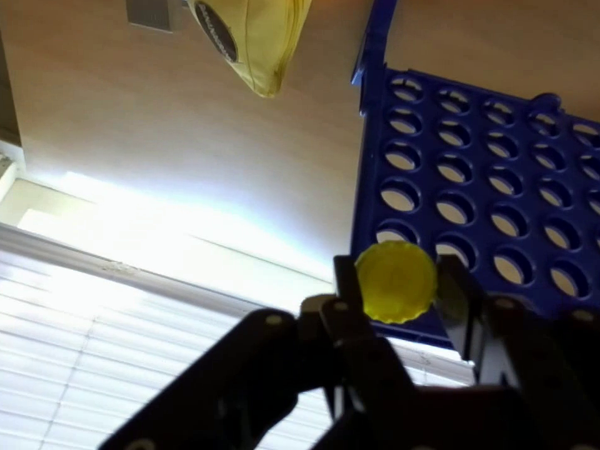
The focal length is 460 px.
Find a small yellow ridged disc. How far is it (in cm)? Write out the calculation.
Location: (395, 266)
Endpoints: (390, 241), (406, 321)
Span in pixels = √((406 − 390)² + (321 − 241)²) = 82 px
Physical span ≈ 3.0 cm
Distance from the camera = focal length × physical span ÷ span in pixels = 460 × 3.0 ÷ 82 = 16.8 cm
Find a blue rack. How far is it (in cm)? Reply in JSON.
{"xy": [561, 197], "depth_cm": 29.3}
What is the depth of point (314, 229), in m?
0.633
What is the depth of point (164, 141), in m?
0.522
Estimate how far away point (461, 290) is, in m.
0.138
